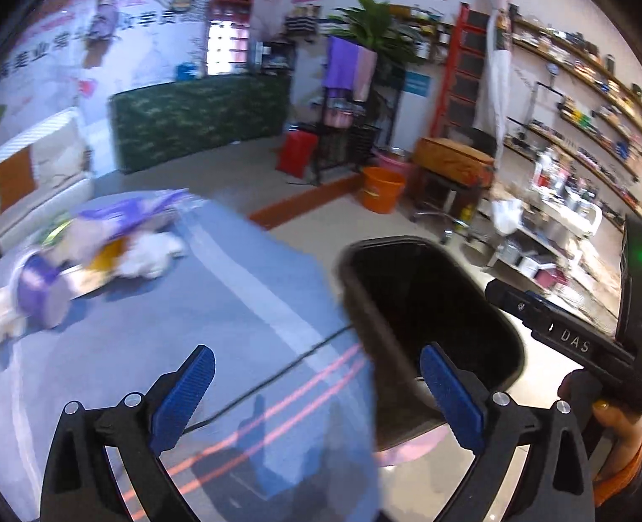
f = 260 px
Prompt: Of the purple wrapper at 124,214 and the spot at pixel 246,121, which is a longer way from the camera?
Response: spot at pixel 246,121

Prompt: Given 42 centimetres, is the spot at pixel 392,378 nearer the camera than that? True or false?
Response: true

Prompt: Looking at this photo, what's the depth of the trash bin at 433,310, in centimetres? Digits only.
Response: 39

